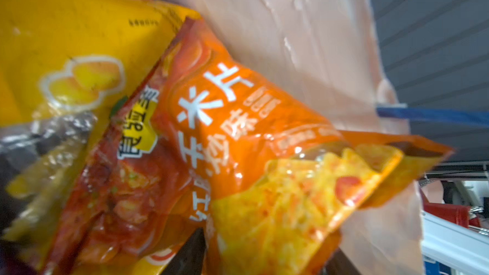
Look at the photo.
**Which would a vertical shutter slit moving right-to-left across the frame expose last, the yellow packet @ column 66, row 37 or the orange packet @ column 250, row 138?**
the yellow packet

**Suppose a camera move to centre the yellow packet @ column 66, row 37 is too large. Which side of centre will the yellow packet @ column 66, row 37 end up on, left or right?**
right

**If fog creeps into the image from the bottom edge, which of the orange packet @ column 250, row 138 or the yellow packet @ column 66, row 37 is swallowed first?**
the orange packet

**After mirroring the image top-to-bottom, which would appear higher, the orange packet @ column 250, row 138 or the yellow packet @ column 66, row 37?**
the orange packet

